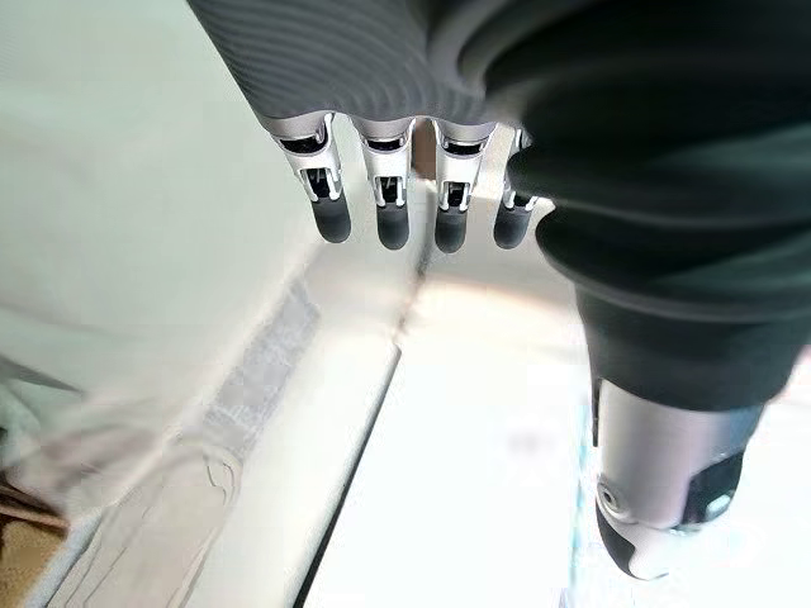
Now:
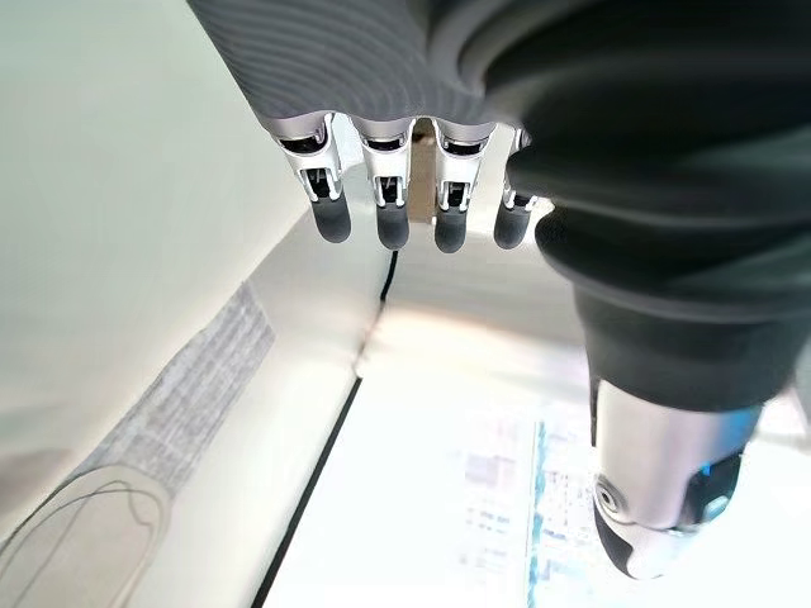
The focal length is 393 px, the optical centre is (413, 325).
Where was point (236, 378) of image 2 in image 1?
[288, 356]
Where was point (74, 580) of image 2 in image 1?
[163, 537]
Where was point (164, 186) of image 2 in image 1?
[223, 208]
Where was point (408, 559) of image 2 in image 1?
[454, 521]
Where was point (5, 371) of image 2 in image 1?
[110, 373]
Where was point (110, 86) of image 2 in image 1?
[174, 129]
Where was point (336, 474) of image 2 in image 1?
[383, 443]
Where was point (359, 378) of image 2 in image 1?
[399, 351]
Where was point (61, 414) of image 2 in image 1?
[154, 404]
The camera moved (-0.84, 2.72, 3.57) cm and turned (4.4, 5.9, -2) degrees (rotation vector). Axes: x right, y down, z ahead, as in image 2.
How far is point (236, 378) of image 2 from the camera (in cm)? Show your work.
In image 1: (288, 356)
Lens distortion: small
Corrected for the turn = (288, 356) rotated by (-4.4, -5.9, 2) degrees = (239, 383)
Shift in y = 383 - 378 = 5 px, too small to triangulate
Depth by eye ~ 123.6 cm
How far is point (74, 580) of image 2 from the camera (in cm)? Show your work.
In image 1: (163, 537)
Lens distortion: small
Corrected for the turn = (163, 537) rotated by (-4.4, -5.9, 2) degrees = (79, 586)
Shift in y = 586 - 580 = 6 px, too small to triangulate
Depth by eye ~ 83.2 cm
